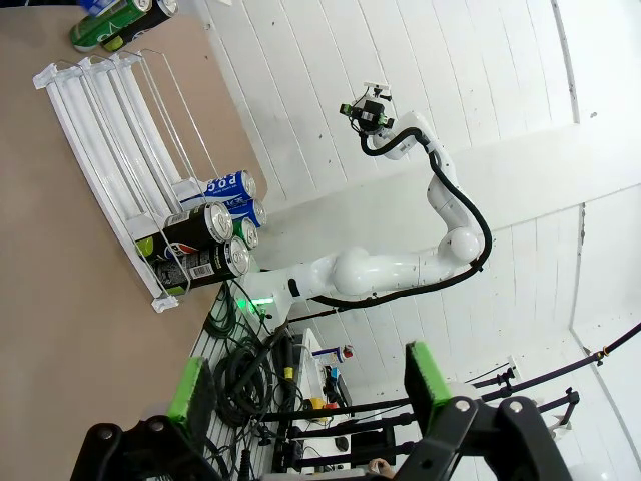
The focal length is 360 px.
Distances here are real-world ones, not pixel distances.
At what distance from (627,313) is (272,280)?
315.1cm

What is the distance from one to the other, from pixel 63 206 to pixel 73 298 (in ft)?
0.363

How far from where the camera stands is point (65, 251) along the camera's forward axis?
13.86 inches

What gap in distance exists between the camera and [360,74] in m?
1.786

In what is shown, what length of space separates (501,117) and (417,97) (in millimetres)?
504

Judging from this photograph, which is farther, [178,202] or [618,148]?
[618,148]

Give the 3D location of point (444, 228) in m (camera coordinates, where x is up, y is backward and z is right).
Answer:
(0.086, -2.093, 0.760)

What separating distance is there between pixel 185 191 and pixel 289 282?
0.528 metres

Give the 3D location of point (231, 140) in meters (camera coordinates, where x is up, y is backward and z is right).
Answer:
(0.278, -0.938, -0.234)

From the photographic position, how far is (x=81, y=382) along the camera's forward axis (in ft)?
1.064

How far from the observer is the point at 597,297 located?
226.7 centimetres

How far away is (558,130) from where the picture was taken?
1.737m

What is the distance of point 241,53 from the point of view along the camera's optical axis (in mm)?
1755

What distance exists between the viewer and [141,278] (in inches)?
18.92

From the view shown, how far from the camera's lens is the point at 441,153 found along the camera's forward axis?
1.001 meters

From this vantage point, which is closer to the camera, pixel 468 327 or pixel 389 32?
pixel 389 32

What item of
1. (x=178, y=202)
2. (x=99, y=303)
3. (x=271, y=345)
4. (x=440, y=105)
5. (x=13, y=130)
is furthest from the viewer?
(x=440, y=105)

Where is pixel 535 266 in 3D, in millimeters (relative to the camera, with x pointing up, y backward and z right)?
(-158, -2192, 1503)

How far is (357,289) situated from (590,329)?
2.658 m

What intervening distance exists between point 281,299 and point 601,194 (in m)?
2.167

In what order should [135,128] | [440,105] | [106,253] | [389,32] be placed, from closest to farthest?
[106,253], [135,128], [389,32], [440,105]

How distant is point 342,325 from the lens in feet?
8.366

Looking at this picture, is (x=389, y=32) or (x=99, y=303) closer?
(x=99, y=303)
